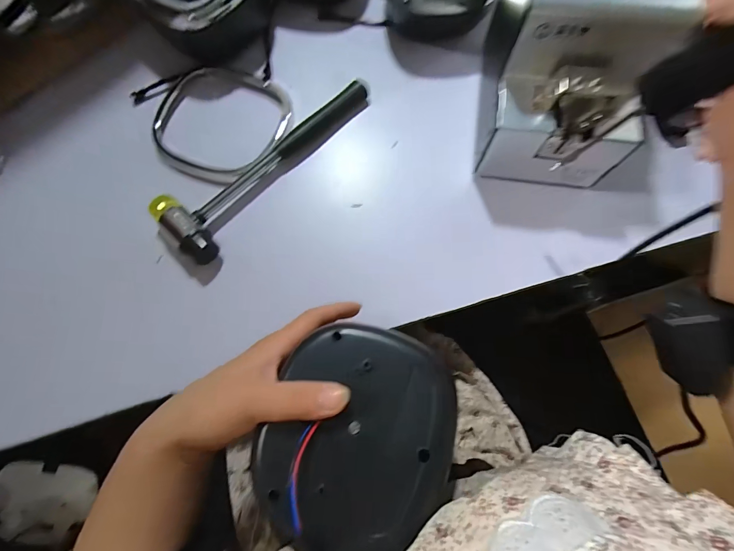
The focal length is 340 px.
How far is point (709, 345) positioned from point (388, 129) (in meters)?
0.369

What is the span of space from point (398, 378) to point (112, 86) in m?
0.651

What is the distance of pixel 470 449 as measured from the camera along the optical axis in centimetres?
34.6

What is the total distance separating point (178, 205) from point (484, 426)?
1.303 ft

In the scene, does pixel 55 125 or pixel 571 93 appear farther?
pixel 55 125

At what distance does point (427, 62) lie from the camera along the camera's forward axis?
43.0cm

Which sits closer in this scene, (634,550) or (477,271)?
(634,550)

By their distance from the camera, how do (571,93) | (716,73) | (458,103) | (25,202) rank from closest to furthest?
(716,73) < (571,93) < (458,103) < (25,202)

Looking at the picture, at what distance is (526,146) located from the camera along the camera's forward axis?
350mm

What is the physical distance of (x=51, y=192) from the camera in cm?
50.9

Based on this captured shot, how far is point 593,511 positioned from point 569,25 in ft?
1.100

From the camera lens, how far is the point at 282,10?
17.60 inches

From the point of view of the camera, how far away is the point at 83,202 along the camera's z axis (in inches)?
22.58

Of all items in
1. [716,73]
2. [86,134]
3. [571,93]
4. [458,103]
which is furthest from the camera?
[86,134]

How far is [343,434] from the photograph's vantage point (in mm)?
223

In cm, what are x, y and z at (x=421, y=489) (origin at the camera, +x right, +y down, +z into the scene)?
(3.4, 13.2, 21.1)

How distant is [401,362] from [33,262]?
0.578 meters

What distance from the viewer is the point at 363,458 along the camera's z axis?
0.219m

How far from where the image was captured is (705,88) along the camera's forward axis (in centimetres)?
18.8

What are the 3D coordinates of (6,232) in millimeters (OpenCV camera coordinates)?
(-474, -57, 452)

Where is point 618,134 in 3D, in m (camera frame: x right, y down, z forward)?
(0.218, -0.122, 0.297)

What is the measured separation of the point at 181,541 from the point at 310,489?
0.109 m

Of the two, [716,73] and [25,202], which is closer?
[716,73]
